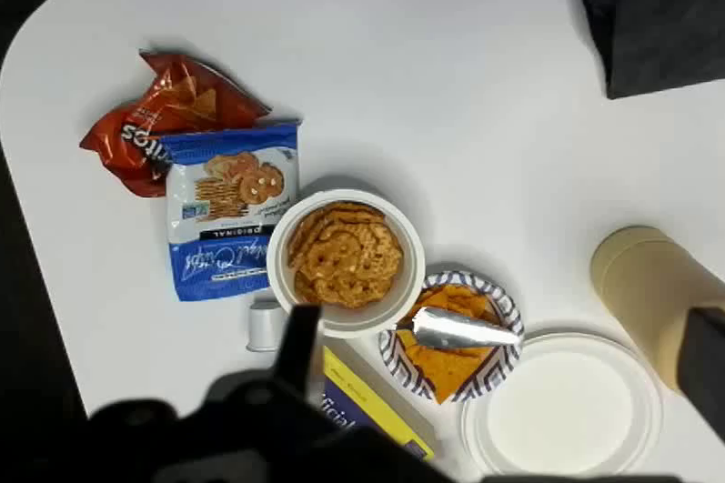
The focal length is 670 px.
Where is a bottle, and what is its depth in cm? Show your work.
Position in the image: (646, 286)
Opposite edges: (633, 341), (717, 276)
Size in pixels = √((717 - 633)² + (341 - 276)²) = 106 px
Actual size ≈ 8.7 cm
Distance from the camera = focal length · actual size / size in pixels = 670 · 8.7 / 106 = 55.0 cm
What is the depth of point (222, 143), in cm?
62.0
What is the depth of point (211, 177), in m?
0.635
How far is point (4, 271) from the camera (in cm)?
156.0
